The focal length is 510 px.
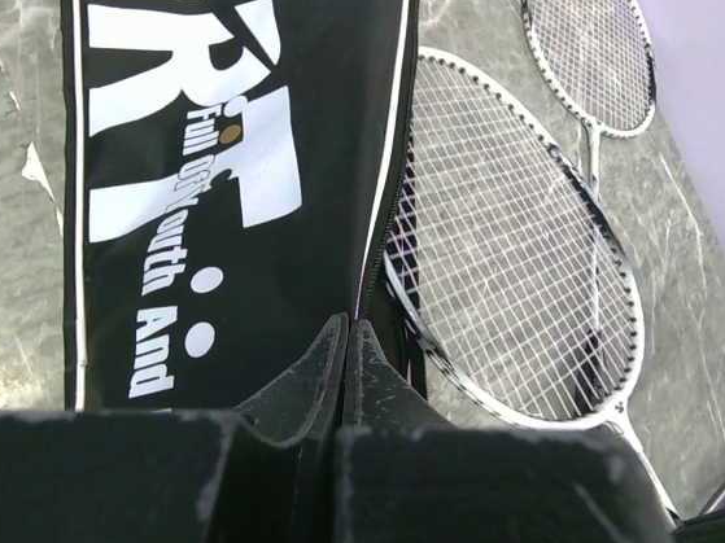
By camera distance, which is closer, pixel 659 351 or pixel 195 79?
pixel 195 79

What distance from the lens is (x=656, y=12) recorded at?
566 millimetres

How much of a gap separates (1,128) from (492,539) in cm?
31.6

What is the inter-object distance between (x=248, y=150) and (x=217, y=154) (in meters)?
0.024

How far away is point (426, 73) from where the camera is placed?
1.336ft

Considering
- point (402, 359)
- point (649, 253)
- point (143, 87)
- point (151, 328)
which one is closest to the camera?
point (151, 328)

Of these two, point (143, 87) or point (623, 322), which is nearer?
point (143, 87)

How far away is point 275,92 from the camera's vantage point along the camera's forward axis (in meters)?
0.242

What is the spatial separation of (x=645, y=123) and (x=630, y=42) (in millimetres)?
107

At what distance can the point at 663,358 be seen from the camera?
462mm

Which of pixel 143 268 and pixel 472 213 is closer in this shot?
pixel 143 268

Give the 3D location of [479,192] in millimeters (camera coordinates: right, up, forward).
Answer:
(93, 63, 404)

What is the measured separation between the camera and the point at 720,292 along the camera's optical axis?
1.749 feet

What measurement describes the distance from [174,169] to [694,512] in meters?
0.500

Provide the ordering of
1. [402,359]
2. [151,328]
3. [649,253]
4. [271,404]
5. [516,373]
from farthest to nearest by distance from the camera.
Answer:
[649,253] → [516,373] → [402,359] → [151,328] → [271,404]

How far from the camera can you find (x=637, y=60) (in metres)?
0.565

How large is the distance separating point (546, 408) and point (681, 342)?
0.645 feet

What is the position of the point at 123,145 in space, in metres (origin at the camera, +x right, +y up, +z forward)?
(-0.127, 0.067, 0.270)

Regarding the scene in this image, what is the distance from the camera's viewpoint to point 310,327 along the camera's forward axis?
17.2 centimetres

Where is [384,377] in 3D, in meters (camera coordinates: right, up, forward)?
(0.004, -0.020, 0.097)

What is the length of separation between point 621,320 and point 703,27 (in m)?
0.347

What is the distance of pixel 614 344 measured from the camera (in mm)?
436

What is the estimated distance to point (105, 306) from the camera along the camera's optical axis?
0.810 feet
